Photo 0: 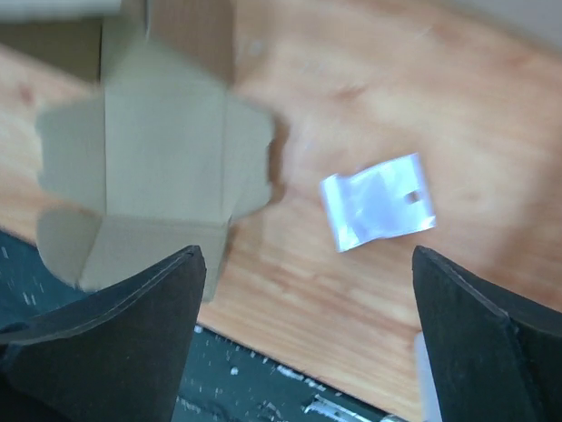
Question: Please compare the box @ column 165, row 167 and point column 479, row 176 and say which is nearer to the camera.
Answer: Point column 479, row 176.

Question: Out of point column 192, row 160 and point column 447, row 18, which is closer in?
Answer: Point column 447, row 18.

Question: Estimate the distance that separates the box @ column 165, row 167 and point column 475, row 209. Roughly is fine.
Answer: 9 inches.

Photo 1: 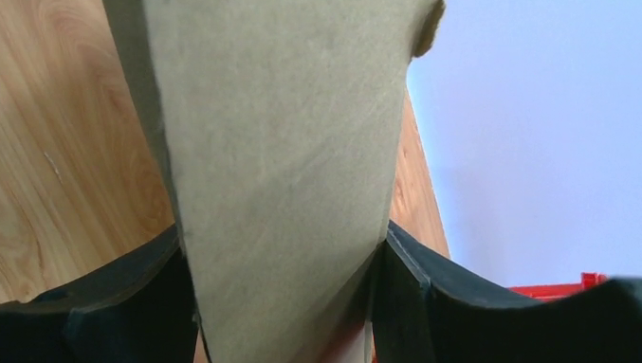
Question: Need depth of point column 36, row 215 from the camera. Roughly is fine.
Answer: 8 inches.

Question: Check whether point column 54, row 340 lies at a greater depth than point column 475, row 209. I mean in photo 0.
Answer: No.

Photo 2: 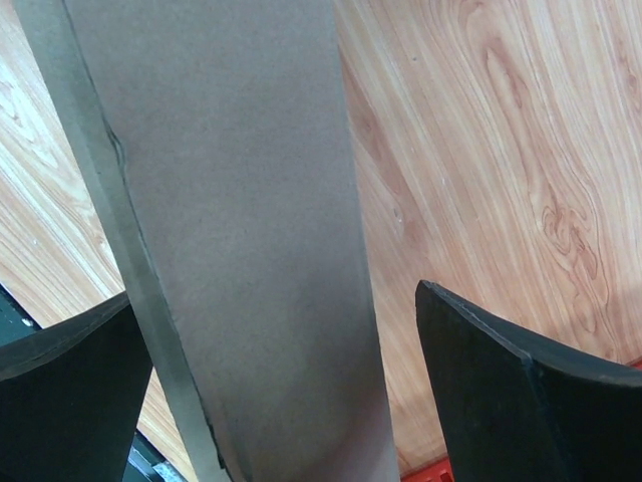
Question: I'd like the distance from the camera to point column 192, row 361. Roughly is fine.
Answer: 4 inches.

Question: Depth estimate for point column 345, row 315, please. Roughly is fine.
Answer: 5 inches.

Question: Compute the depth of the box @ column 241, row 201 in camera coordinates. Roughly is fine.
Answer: 4 inches.

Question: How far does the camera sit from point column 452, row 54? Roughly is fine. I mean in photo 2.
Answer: 11 inches.

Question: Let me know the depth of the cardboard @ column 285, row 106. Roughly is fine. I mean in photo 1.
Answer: 3 inches.

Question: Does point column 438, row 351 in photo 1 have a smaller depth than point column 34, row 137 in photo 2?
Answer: Yes.

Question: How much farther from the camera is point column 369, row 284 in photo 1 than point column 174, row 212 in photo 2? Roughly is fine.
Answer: 1 inch.

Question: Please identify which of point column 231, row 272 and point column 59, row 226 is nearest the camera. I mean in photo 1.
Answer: Point column 231, row 272.

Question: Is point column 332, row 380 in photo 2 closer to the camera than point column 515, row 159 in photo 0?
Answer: Yes.

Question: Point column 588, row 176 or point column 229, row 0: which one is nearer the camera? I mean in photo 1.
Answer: Point column 229, row 0.

